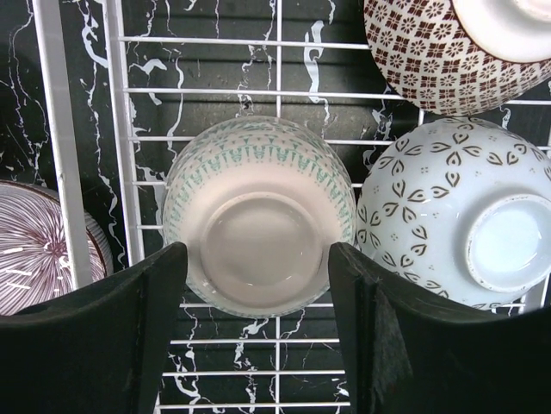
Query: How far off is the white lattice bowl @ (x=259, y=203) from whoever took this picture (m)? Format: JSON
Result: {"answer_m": 0.139}
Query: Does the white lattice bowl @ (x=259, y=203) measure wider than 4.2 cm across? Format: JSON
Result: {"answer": true}
